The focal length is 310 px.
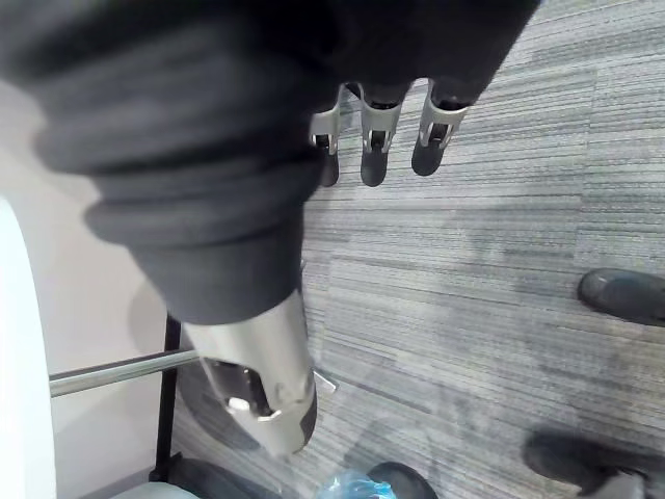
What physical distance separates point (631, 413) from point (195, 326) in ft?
2.05

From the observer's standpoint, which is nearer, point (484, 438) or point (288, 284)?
point (288, 284)

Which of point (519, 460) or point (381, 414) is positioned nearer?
point (519, 460)

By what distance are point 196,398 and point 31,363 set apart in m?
0.85

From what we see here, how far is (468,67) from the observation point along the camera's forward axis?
0.195 feet

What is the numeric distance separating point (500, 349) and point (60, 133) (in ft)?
2.03

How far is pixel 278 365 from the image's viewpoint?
2.65 inches

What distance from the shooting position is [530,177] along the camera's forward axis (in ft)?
1.73

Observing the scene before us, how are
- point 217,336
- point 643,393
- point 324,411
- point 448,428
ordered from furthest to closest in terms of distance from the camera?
point 324,411 → point 448,428 → point 643,393 → point 217,336

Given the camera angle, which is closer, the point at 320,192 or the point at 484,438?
the point at 484,438

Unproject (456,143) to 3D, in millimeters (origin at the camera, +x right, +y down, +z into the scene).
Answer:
(252, -222, 598)

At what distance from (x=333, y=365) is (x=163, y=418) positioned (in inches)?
30.85

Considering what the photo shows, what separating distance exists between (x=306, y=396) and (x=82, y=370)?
630 millimetres

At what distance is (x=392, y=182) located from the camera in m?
0.67

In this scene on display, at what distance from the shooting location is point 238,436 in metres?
0.90

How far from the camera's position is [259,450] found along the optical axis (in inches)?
33.47

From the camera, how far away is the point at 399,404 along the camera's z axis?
62.9cm

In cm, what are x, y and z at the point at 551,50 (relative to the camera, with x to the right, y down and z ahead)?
(38.1, -35.3, 52.1)

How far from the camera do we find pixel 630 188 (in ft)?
1.49

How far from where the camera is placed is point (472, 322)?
561 millimetres

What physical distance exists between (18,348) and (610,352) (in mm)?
713

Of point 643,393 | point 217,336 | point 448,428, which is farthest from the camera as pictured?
point 448,428

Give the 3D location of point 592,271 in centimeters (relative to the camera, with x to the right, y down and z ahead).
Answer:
(40.5, 1.7, 47.1)
